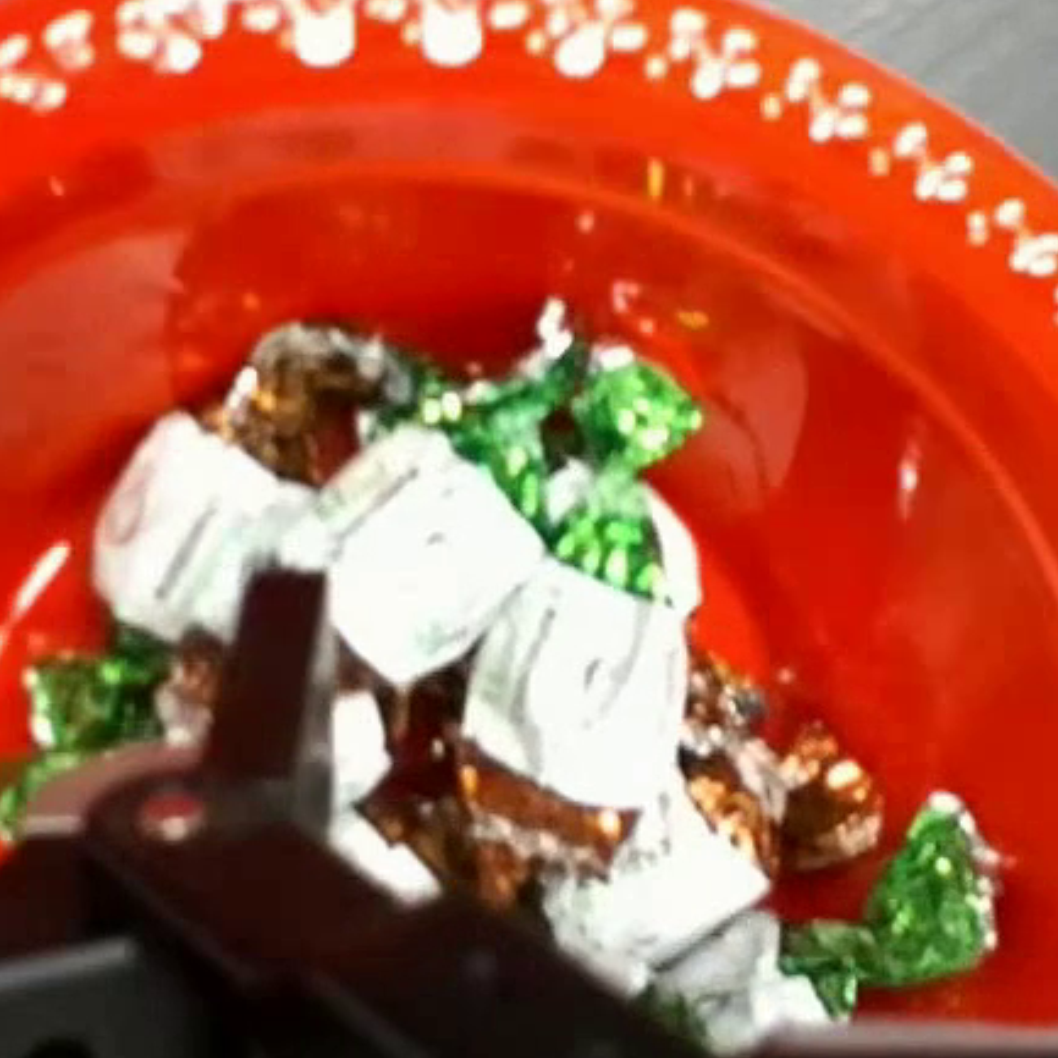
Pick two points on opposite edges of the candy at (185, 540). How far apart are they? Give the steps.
Real size ≈ 2.1 cm
Edges: (134, 625), (241, 450)
Apparent size = √((241 − 134)² + (625 − 450)²) = 205 px
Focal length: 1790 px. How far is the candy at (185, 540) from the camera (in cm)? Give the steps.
Depth = focal length × real size / apparent size = 1790 × 2.1 / 205 = 18.3 cm
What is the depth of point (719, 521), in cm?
20.0
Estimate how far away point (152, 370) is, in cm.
18.7
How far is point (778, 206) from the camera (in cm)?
16.1
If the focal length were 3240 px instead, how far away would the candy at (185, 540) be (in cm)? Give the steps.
Depth = focal length × real size / apparent size = 3240 × 2.1 / 205 = 33.2 cm
